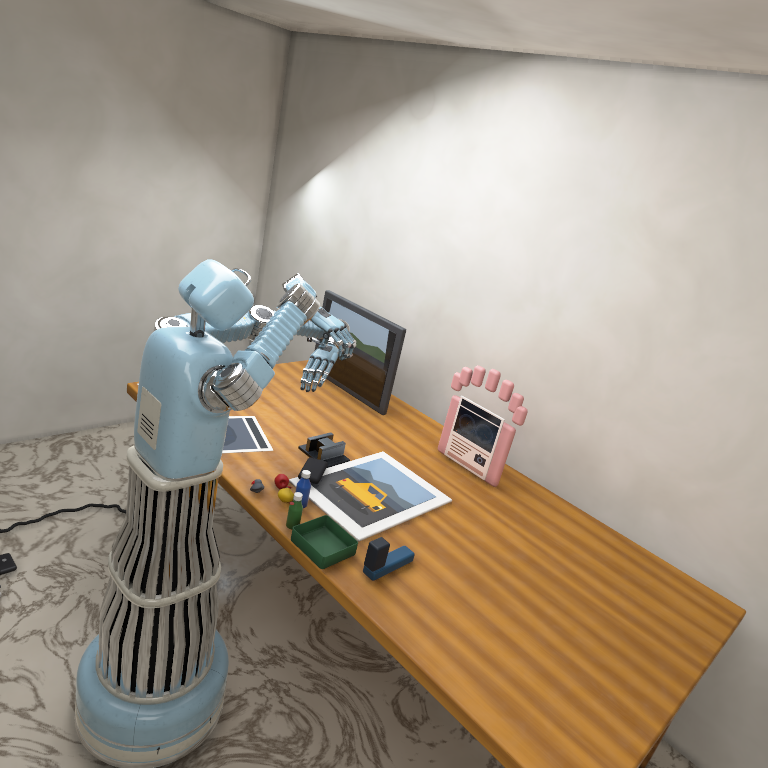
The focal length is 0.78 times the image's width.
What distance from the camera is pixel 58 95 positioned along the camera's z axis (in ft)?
9.079

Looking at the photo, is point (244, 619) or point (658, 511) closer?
point (658, 511)

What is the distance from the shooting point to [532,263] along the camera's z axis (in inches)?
99.66

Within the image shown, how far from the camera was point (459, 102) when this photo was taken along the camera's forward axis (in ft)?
8.800

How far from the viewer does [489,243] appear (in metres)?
2.667

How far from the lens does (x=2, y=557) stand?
249.8 cm

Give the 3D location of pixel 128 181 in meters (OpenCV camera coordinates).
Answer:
(-1.331, -1.055, 3.136)

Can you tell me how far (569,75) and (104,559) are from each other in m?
2.776

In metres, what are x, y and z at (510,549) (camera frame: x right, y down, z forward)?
(0.429, 0.562, 2.044)

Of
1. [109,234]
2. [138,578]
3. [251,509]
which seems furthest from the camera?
[109,234]

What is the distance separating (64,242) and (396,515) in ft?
7.392

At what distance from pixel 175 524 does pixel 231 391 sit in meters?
0.493

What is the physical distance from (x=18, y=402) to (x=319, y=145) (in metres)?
2.147

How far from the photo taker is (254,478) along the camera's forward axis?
6.913ft

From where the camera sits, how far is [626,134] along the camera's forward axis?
2.197 m

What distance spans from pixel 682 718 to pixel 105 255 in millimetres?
3417

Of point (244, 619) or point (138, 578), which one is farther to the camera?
point (244, 619)

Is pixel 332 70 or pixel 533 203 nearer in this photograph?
pixel 533 203

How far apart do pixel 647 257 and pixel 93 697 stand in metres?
2.345

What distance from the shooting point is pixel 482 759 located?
2150 mm

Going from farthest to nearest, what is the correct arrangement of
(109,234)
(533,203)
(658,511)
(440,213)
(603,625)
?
(109,234)
(440,213)
(533,203)
(658,511)
(603,625)

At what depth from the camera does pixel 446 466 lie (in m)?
2.482

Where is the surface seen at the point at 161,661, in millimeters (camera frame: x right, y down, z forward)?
(-653, 814, 1766)
